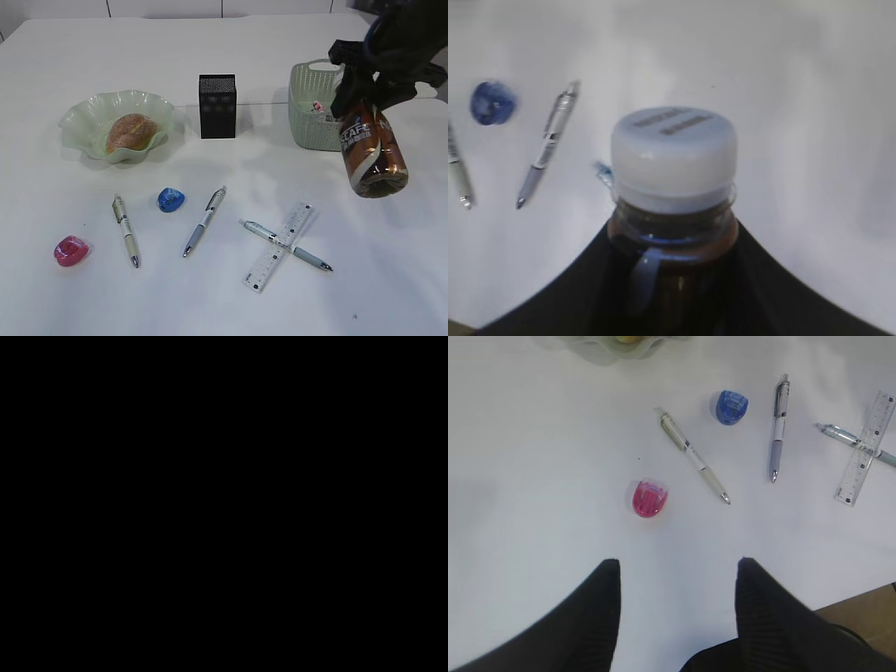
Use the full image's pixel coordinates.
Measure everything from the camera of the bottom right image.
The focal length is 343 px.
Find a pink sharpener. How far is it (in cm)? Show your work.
Pixel: (650, 498)
Edge pixels: (633, 494), (665, 504)
Apparent size = sqrt((665 - 633)^2 + (504 - 494)^2) = 34 px
True size: about 3.9 cm
Distance = focal length * true size / apparent size = 343 * 3.9 / 34 = 39.3 cm
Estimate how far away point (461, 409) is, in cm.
39.8
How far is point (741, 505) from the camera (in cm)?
43.2
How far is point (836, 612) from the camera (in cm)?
46.8
